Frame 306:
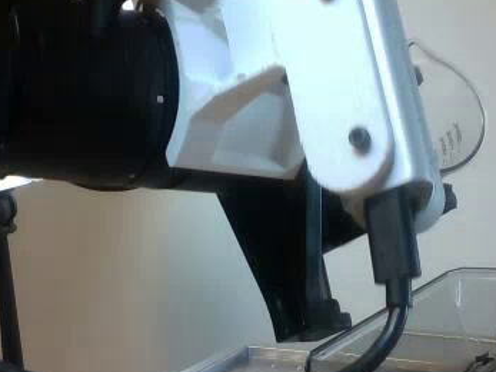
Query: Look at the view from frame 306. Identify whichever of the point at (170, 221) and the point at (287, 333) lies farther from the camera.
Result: the point at (170, 221)
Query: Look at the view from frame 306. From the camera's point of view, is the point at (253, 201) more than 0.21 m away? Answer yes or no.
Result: yes
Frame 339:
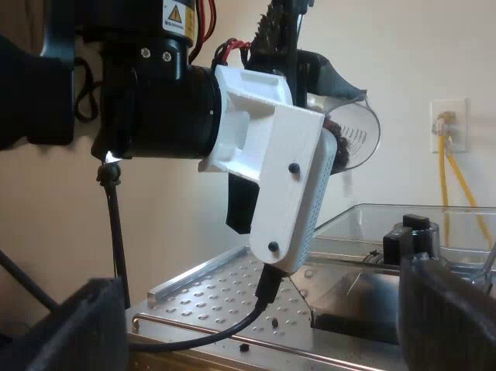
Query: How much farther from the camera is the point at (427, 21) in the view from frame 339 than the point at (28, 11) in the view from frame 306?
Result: 0.79 m
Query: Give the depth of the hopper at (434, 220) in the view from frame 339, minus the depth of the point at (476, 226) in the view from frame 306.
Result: -0.76 m
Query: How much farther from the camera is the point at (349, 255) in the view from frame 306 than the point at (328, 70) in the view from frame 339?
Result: 0.97 m
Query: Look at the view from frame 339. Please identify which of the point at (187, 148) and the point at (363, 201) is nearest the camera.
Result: the point at (187, 148)
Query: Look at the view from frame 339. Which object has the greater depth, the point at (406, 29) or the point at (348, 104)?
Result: the point at (406, 29)
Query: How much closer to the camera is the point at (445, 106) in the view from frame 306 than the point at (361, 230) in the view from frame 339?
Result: 0.07 m
